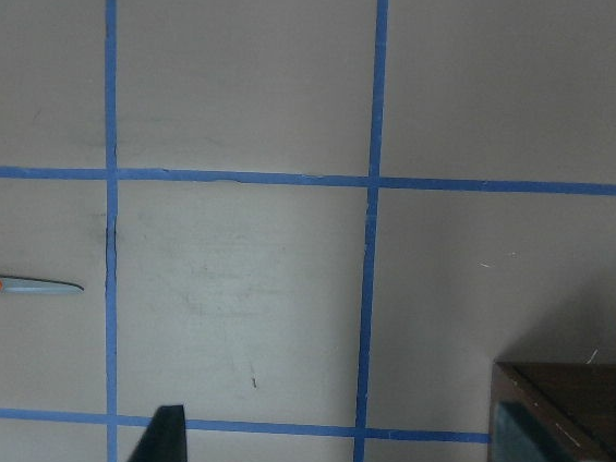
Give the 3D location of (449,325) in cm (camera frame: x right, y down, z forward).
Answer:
(13.2, 8.8, 47.2)

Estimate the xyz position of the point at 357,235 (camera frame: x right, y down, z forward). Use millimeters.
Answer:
(45, 5, 465)

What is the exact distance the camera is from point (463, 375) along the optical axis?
1.562 feet

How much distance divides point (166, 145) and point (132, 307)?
15.7 cm

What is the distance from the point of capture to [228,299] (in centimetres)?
47.4

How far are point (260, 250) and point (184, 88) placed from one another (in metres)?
0.162

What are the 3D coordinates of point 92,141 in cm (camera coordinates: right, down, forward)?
(-19.9, -8.3, 46.2)

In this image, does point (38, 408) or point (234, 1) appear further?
point (38, 408)

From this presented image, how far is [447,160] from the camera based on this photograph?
0.457 m

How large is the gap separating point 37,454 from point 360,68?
1.592 ft

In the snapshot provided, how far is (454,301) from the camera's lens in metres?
0.469

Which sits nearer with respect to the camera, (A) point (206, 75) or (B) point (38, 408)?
(A) point (206, 75)

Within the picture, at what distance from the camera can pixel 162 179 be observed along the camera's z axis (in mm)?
464

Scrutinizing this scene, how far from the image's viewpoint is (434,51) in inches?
17.66

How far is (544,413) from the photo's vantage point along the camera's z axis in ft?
1.194

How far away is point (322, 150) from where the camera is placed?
0.459 meters

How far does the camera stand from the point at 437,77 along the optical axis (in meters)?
0.451

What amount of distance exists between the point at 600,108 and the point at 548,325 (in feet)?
0.656

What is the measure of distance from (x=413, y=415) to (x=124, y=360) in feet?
0.923

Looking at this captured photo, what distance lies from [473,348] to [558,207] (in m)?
0.150
